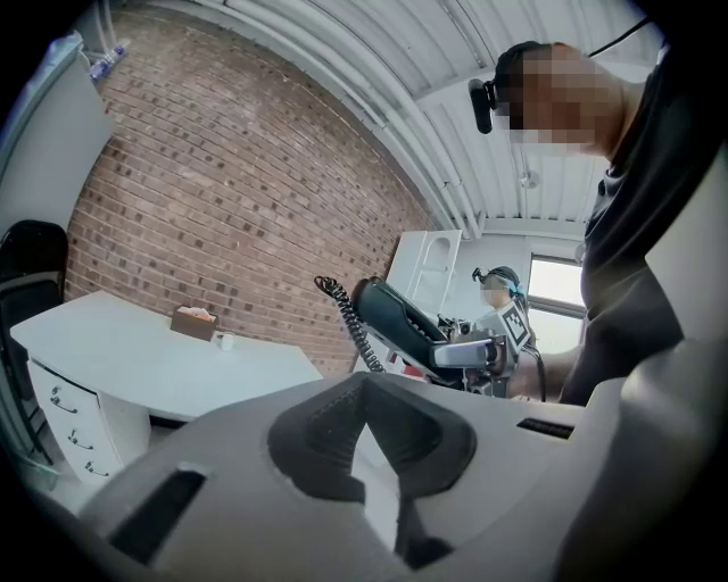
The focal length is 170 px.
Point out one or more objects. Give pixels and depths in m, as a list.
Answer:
- handset (391, 325): 0.195 m

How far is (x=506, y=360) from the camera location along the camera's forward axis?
0.17 m

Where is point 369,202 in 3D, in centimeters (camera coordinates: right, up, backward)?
(3.7, 70.3, -132.7)

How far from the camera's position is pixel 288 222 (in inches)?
37.26

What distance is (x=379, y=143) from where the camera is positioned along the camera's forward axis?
4.214ft

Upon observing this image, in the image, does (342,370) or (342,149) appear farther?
(342,370)

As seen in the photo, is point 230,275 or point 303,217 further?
point 303,217

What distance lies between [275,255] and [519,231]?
2913 mm

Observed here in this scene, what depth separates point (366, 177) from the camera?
4.154ft

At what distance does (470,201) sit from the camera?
205.0 centimetres

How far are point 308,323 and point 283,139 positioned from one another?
1224 mm

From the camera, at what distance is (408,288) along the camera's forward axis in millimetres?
1310

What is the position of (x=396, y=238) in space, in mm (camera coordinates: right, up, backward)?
(309, 486, -1617)

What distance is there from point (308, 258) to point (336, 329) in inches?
23.16

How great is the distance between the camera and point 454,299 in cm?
222.1

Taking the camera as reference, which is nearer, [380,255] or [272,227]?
[272,227]

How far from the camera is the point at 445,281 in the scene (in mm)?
1186

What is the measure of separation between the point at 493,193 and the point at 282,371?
278.8 cm
